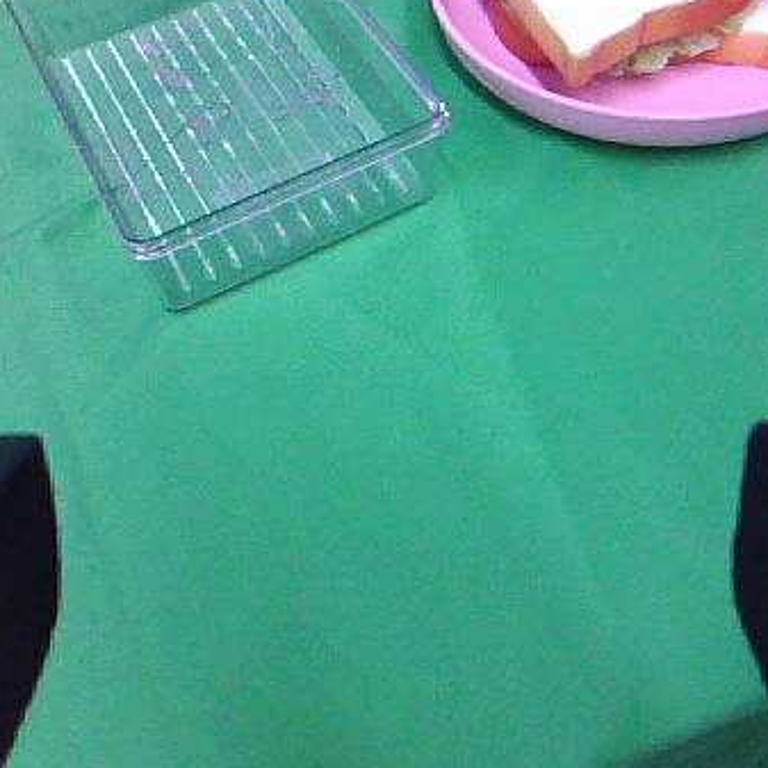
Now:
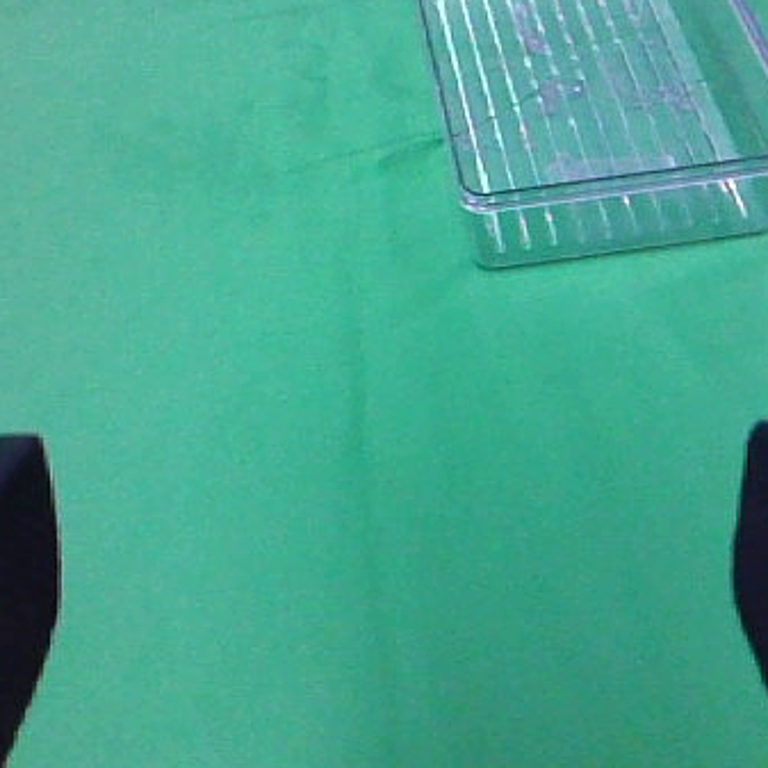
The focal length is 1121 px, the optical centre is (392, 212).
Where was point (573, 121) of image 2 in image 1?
[227, 144]
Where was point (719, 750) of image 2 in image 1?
[499, 691]
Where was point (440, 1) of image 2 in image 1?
[66, 59]
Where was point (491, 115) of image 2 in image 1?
[145, 159]
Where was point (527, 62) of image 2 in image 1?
[169, 98]
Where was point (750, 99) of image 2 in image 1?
[380, 81]
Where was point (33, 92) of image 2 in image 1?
out of view
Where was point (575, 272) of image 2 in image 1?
[264, 288]
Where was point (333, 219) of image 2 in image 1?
[9, 307]
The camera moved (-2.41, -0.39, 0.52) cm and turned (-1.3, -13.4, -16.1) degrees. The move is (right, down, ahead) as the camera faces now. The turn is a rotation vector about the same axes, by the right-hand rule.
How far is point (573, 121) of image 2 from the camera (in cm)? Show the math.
In image 1: (227, 144)
Lens distortion: small
Without the rotation = (227, 144) rotated by (1.3, 13.4, 16.1) degrees = (516, 113)
Parallax in x = 516 - 573 = -57 px
Pixels from centre = 516 - 392 = 124 px
Depth = (focal length * move right - pixels from centre * move ahead) / parallax = (1121 * (-2.41) - 124 * 0.52) / (-57) = (-2701.61 - 64.48) / (-57) = -2766.09 / (-57) = 48.5 cm
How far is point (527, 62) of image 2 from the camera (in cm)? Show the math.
In image 1: (169, 98)
Lens distortion: small
Without the rotation = (169, 98) rotated by (1.3, 13.4, 16.1) degrees = (474, 54)
Parallax in x = 474 - 527 = -53 px
Pixels from centre = 474 - 392 = 82 px
Depth = (focal length * move right - pixels from centre * move ahead) / parallax = (1121 * (-2.41) - 82 * 0.52) / (-53) = (-2701.61 - 42.64) / (-53) = -2744.25 / (-53) = 51.8 cm
